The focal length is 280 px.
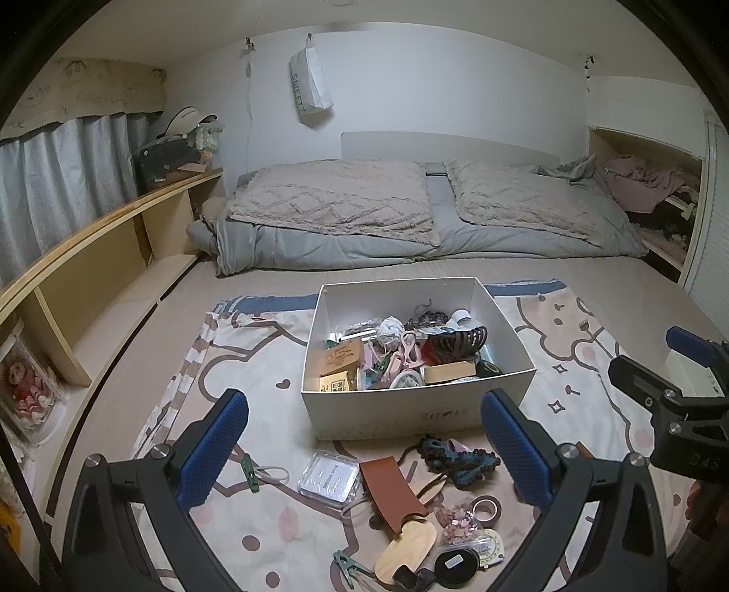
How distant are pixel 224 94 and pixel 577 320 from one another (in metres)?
1.55

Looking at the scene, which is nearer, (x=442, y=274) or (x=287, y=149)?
(x=442, y=274)

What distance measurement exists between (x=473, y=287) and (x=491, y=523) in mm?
431

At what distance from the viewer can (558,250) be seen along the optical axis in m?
0.86

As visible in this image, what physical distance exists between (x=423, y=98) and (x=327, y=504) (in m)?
1.39

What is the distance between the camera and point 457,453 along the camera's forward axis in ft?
1.01

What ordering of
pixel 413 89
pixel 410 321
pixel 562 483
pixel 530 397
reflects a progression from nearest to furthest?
1. pixel 562 483
2. pixel 530 397
3. pixel 410 321
4. pixel 413 89

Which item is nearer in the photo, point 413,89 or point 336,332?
point 336,332

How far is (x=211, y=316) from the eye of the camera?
1.916 feet

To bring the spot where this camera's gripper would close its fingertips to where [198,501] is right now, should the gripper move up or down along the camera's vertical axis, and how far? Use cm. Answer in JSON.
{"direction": "down", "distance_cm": 2.3}

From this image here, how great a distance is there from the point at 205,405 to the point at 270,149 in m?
1.10

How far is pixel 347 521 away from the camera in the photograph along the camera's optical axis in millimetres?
274

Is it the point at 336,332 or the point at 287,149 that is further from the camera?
the point at 287,149

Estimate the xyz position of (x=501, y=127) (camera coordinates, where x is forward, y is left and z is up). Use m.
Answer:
(1.009, -0.676, 0.891)

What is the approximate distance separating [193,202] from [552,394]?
1.47 m

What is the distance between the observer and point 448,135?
1039 mm

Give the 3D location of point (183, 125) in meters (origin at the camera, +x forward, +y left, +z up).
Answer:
(0.749, 0.695, 0.732)

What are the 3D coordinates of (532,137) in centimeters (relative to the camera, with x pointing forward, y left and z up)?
(102.2, -87.3, 89.4)

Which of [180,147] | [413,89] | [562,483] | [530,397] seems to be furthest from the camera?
[413,89]

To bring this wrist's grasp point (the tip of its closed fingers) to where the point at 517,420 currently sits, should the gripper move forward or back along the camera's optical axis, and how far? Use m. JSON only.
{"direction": "back", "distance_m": 0.049}

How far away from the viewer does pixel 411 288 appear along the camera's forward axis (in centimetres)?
53.9

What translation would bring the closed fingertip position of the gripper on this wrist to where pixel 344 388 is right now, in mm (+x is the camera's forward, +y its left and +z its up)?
(272, 24, -77)

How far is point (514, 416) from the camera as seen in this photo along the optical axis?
0.08 m

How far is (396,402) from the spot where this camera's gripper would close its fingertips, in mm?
215

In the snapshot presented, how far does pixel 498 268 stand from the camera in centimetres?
82.7

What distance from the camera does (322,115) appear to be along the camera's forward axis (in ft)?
3.21

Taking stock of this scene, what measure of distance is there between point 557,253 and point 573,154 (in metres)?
0.82
